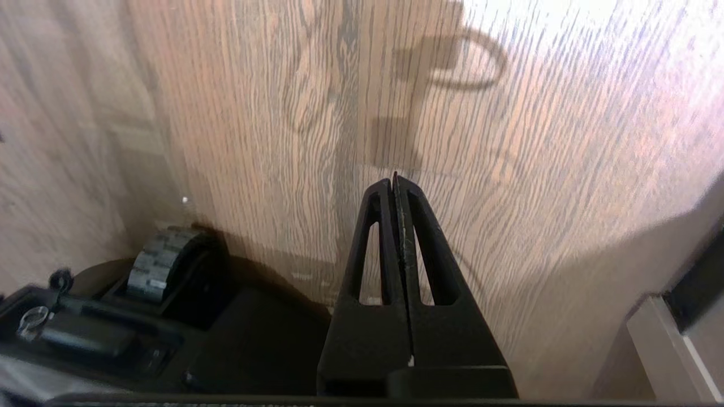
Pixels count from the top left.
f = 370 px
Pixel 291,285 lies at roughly 0.565m from the camera.
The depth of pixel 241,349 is 0.410m.
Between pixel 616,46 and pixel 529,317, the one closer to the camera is pixel 616,46.
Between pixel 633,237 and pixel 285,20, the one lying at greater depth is pixel 633,237.
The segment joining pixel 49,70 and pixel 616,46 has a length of 0.603m.
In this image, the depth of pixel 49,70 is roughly 0.435m.
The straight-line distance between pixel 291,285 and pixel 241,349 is 0.162m.
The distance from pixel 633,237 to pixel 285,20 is 0.432m.
